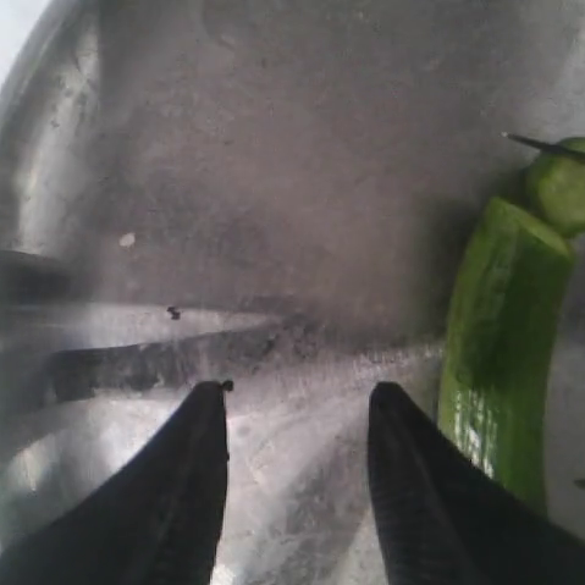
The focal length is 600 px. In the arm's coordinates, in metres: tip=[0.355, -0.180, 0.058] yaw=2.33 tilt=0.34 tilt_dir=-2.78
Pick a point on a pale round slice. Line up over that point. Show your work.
Pale round slice: at (575, 191)
Spot straight below the gripper: (278, 380)
Offset right in the image: about 0.067 m
Offset up in the image: about 0.048 m
Image right, in the arm's axes = (cos(yaw), sin(yaw)) = (cos(2.33), sin(2.33)) = (-0.688, 0.725)
Image up, in the arm's axes = (-sin(yaw), cos(yaw)) = (-0.725, -0.688)
Move = offset right * image right + offset up * image up = 0.067 * (-0.688, 0.725) + 0.048 * (-0.725, -0.688) = (-0.081, 0.016) m
Goal = tip + move = (0.355, -0.180) + (-0.081, 0.016) = (0.274, -0.164) m
Length of the move = sqrt((-0.081)^2 + 0.016^2) = 0.083 m
Lined up before the move (within 0.02 m)? 0.083 >= 0.02, so no
